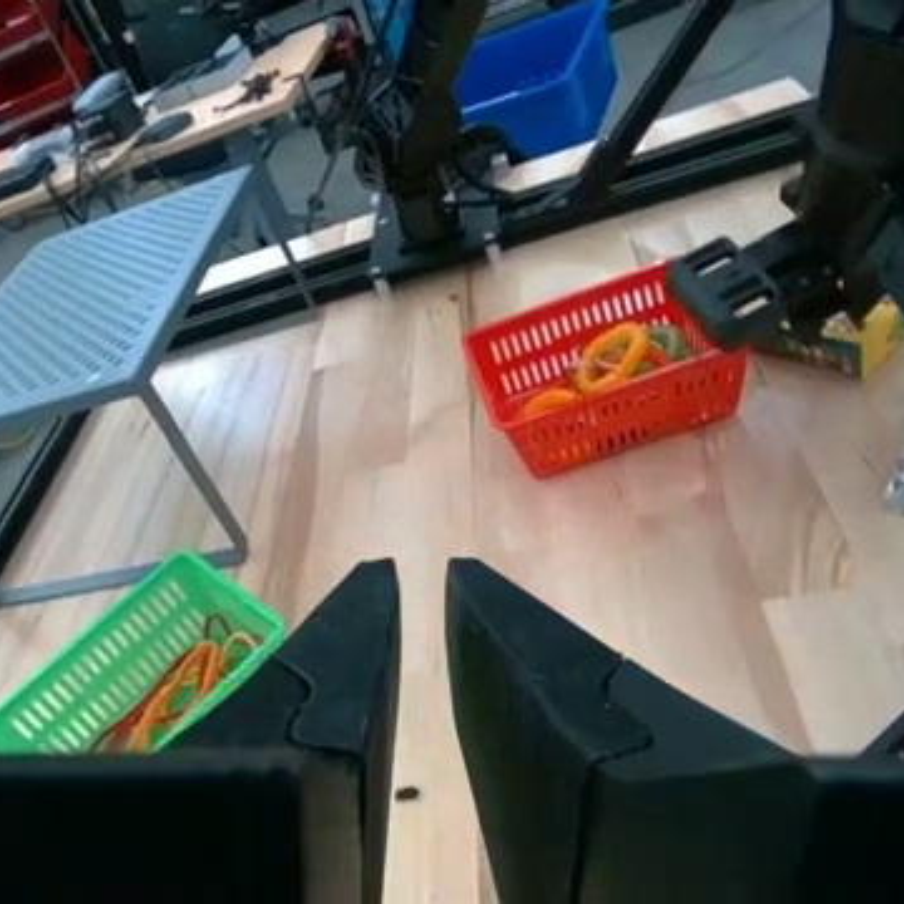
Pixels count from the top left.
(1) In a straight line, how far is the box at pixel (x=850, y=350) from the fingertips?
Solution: 0.448 m away.
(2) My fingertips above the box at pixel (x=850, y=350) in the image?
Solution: No.
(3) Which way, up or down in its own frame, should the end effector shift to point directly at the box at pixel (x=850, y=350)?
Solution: It's down in the gripper's frame.
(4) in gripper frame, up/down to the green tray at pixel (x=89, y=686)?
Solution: 0.225 m down in the wrist view.
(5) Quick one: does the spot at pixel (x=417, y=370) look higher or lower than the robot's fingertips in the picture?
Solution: The spot at pixel (x=417, y=370) is higher in the picture.
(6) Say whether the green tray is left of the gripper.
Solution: Yes
